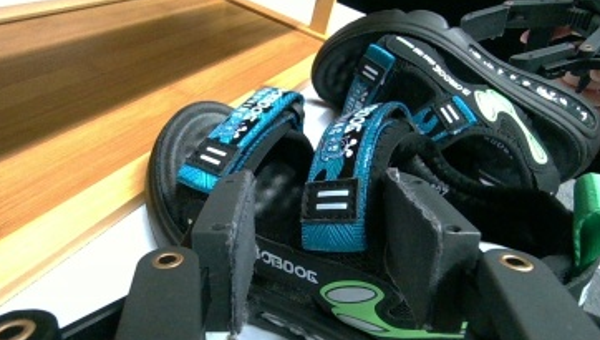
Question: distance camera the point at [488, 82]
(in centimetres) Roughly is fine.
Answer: 22

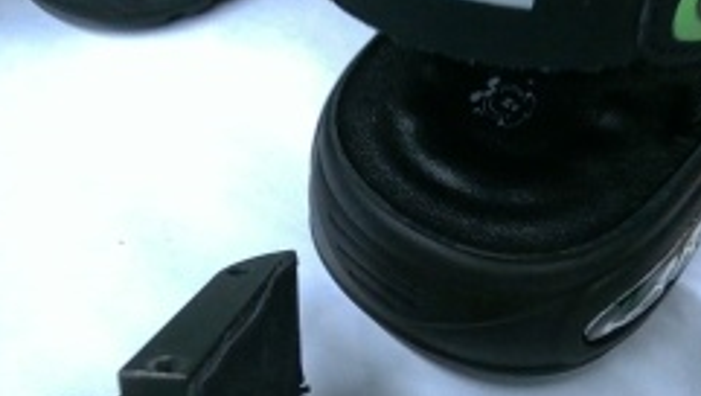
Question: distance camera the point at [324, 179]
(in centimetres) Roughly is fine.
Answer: 10

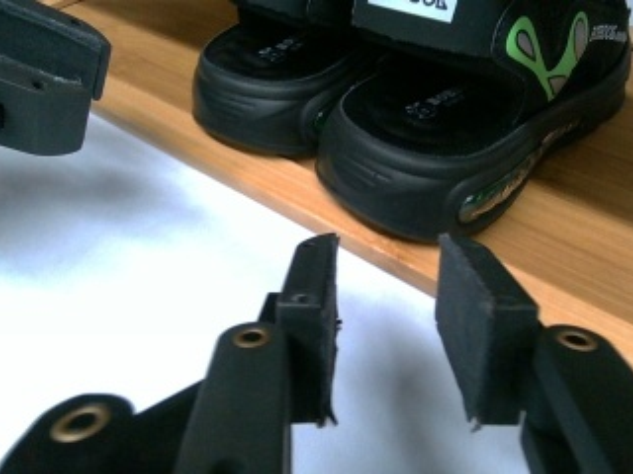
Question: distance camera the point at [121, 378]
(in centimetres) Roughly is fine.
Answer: 14

